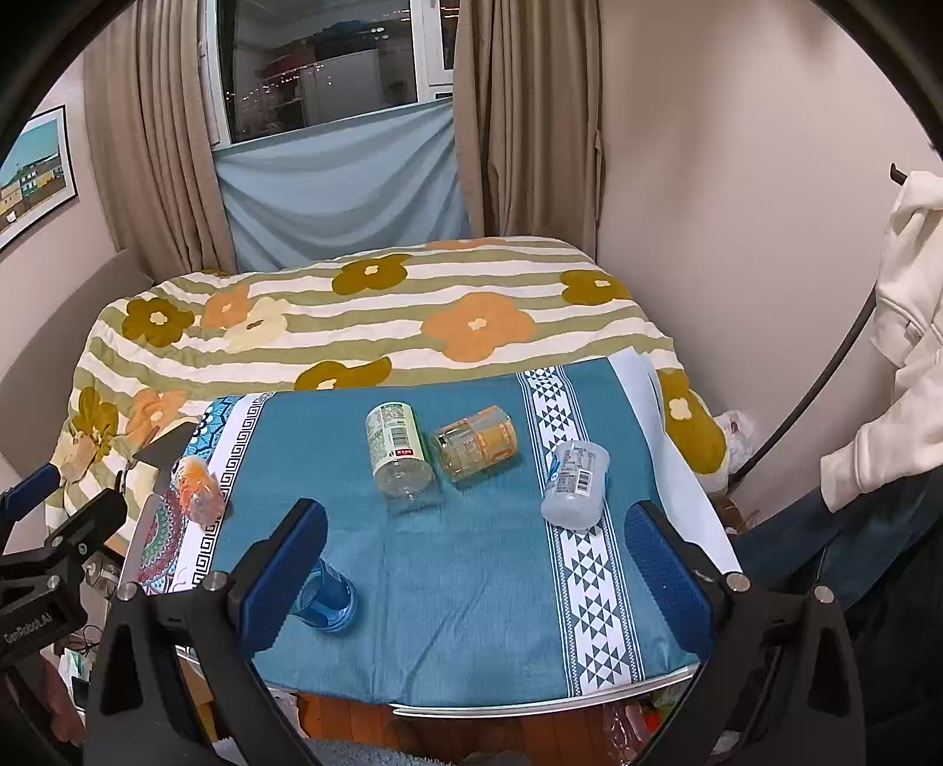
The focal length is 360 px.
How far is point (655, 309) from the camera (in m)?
1.07
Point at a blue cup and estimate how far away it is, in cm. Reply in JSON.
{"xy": [325, 602], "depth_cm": 26.9}
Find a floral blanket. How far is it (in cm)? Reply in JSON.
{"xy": [460, 309], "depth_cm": 96.7}
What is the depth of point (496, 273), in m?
1.09
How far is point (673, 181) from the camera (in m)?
0.78
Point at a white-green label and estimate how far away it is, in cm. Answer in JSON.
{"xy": [391, 423], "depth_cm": 37.8}
